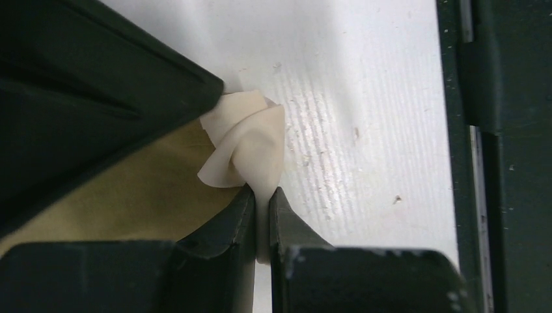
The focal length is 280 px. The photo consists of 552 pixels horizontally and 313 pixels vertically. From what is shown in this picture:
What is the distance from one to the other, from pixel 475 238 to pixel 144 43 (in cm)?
22.4

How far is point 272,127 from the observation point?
0.13 metres

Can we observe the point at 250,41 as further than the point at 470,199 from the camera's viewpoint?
No

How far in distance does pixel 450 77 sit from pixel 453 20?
1.24 inches

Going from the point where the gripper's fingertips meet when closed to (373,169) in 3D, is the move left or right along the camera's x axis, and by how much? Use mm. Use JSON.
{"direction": "right", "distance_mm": 63}

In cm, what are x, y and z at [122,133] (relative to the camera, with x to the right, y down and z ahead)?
(-4.7, -0.8, 8.7)

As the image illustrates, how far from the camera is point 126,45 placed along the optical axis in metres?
0.08

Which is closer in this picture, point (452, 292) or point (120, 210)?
point (452, 292)

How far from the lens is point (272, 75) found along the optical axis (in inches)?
5.72

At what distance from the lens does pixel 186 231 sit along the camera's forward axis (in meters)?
0.15

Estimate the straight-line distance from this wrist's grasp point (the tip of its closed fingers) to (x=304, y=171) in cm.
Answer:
2.6

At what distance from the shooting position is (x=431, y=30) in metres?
0.15

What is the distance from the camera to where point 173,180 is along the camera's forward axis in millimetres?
143

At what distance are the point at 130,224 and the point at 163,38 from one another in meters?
0.09

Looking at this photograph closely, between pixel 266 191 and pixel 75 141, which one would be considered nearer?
pixel 75 141

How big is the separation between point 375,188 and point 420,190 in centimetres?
3.0

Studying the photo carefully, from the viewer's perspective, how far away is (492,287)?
0.20 m

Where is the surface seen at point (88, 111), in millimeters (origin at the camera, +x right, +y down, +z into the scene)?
(-52, -14, 77)

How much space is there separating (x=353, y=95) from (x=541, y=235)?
17.2 cm

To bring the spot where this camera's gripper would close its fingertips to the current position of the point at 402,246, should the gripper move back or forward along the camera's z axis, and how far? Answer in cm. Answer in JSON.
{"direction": "forward", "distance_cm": 2.9}

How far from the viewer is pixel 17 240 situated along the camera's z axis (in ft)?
0.44

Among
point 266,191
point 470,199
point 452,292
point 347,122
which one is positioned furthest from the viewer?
point 470,199

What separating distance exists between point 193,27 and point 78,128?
8.1 cm

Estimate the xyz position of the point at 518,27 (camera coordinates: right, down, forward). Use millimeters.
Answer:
(141, -77, 161)

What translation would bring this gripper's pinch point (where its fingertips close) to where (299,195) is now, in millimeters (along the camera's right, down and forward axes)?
(19, 3, 11)

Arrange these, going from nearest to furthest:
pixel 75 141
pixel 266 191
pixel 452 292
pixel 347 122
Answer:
pixel 452 292 → pixel 75 141 → pixel 266 191 → pixel 347 122

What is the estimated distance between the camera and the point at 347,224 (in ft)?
0.56
